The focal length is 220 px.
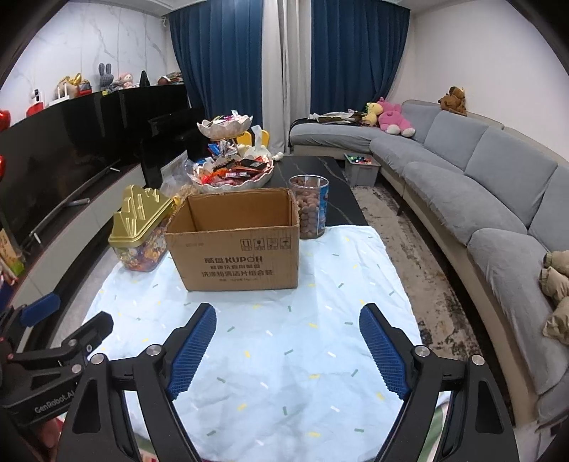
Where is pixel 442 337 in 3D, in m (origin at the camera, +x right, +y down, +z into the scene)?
(0.649, 0.391, 0.693)

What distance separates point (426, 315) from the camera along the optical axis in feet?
2.60

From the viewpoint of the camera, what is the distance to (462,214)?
0.70 m

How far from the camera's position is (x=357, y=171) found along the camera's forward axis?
169.4cm

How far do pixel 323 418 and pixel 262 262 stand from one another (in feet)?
0.90

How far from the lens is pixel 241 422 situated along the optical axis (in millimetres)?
232

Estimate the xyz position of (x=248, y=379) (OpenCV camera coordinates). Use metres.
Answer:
(-0.062, 0.208, 0.290)

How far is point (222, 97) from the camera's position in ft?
6.98

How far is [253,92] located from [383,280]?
259.5 centimetres

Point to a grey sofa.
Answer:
[480, 185]

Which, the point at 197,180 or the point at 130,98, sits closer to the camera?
the point at 197,180

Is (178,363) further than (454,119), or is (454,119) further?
(454,119)

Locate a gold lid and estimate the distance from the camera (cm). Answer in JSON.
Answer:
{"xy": [137, 227], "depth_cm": 42.1}

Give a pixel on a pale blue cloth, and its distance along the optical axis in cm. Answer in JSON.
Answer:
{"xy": [285, 341], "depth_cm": 34.3}

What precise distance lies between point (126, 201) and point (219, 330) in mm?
378

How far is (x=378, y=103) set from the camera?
2.08 metres

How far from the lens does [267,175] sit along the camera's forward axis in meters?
0.64

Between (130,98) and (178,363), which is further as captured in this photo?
(130,98)

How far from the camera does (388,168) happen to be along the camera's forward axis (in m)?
1.49

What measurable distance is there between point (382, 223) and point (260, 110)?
1.98 m
